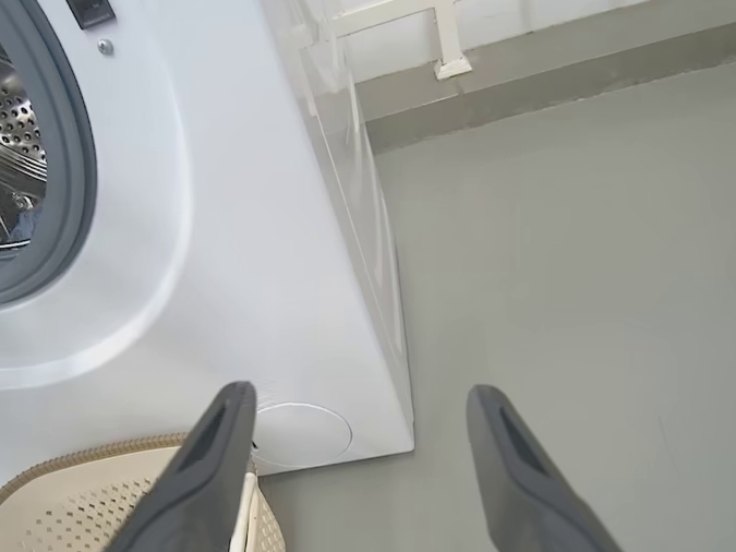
Tell me the distance from the camera to pixel x=329, y=520.
Estimated at 51.5 centimeters.
camera to pixel x=577, y=51 distance pls
103.7 centimeters from the camera.
Which is at less depth: pixel x=24, y=419 or pixel x=435, y=57?
Pixel x=24, y=419 is the nearer one.
